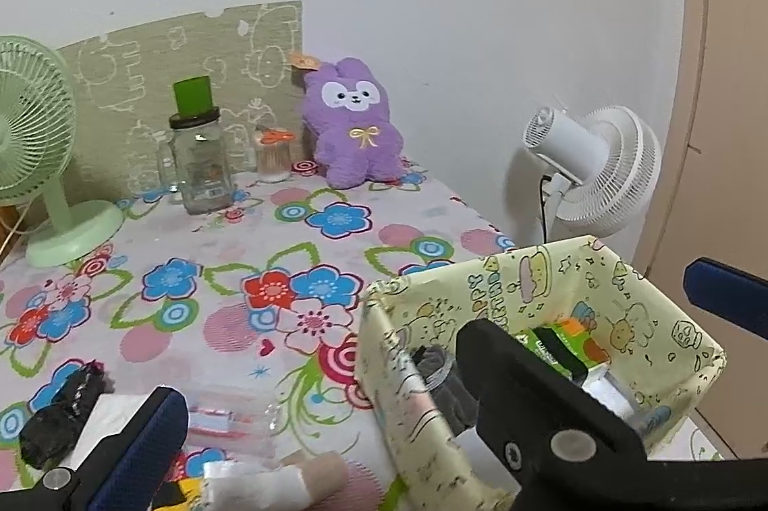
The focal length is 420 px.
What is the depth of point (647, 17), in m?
0.73
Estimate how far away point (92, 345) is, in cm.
34.2
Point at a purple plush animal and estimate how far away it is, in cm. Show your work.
Location: (347, 110)
Edge pixels: (315, 134), (389, 113)
Size in the image = sqrt((389 - 315)^2 + (134 - 113)^2) = 77 px
Real size ≈ 11.5 cm
Depth = focal length * real size / size in the image = 420 * 11.5 / 77 = 62.7 cm
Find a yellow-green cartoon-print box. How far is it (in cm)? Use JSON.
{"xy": [665, 360], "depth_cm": 22.2}
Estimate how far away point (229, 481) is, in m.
0.20
